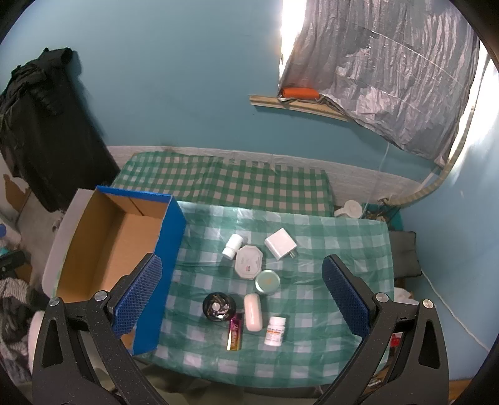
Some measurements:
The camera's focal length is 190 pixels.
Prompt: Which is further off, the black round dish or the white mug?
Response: It's the white mug.

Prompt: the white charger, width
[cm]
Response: I'd estimate 5.4 cm.

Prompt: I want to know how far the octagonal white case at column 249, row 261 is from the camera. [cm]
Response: 37.0 cm from the camera.

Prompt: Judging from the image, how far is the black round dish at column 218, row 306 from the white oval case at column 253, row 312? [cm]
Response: About 6.3 cm, straight-line.

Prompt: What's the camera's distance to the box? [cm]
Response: Somewhere near 38.8 cm.

